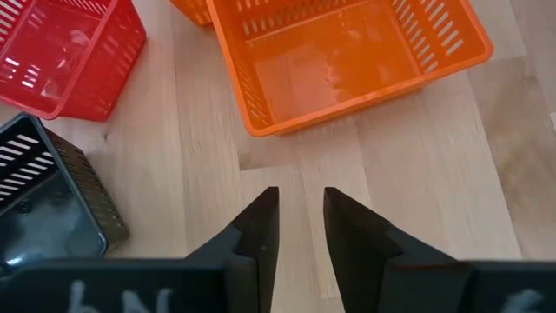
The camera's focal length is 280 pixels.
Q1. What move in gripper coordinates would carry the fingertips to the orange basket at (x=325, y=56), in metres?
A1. It's 0.027 m to the right, 0.051 m up and 0.144 m forward.

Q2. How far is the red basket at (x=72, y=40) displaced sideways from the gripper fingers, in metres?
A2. 0.192 m to the left.

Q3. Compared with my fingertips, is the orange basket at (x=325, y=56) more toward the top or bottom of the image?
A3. The orange basket at (x=325, y=56) is closer to the top edge than the fingertips.

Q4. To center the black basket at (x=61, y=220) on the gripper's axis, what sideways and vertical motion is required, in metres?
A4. To center the black basket at (x=61, y=220) on the tool axis, the gripper moves 0.182 m to the left and 0.069 m down.

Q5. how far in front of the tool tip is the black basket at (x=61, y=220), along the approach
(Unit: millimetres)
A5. Something like 93 mm.

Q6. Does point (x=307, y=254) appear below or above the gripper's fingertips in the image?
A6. Point (x=307, y=254) appears below the gripper's fingertips in the image.

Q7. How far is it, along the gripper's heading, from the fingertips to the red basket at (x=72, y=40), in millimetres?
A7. 170 mm forward.

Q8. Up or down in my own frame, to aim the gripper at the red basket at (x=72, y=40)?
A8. In the gripper frame, pointing straight at the red basket at (x=72, y=40) requires the gripper to move up.

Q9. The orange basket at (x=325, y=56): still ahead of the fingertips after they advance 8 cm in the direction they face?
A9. Yes.

